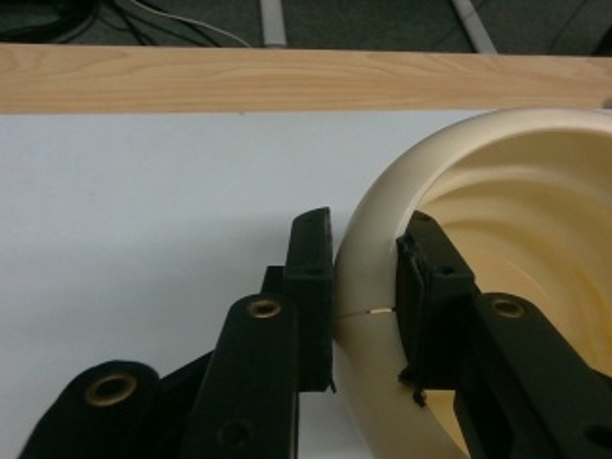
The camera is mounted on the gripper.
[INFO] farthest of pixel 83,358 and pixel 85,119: Pixel 85,119
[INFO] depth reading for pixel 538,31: 61.8 inches
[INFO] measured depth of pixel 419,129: 11.5 inches
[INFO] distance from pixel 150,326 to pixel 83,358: 1.2 inches
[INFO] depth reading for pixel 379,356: 3.1 inches
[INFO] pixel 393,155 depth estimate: 10.8 inches
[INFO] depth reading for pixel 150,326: 7.7 inches
